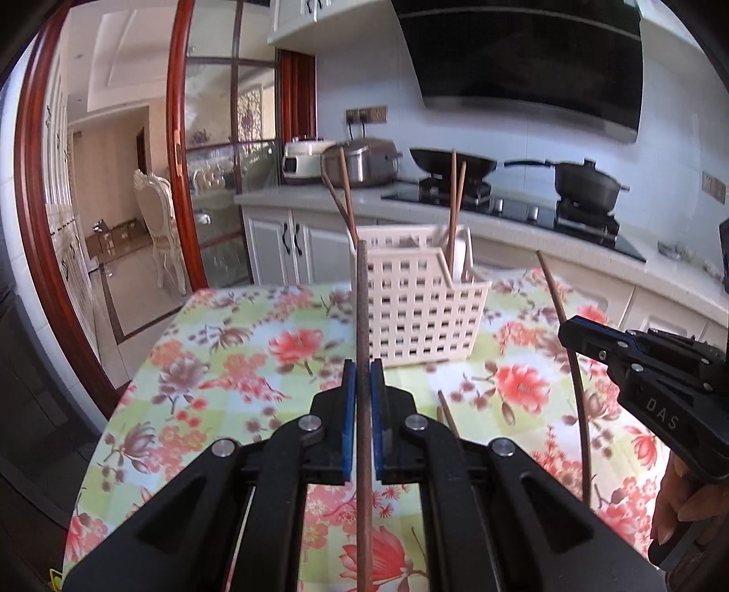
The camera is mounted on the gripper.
pixel (327,62) range from camera - 1.190 meters
pixel (341,454) or pixel (485,194) in front - pixel (341,454)
pixel (345,277) camera range - 0.985 meters
pixel (197,208) range from camera - 1.169 meters
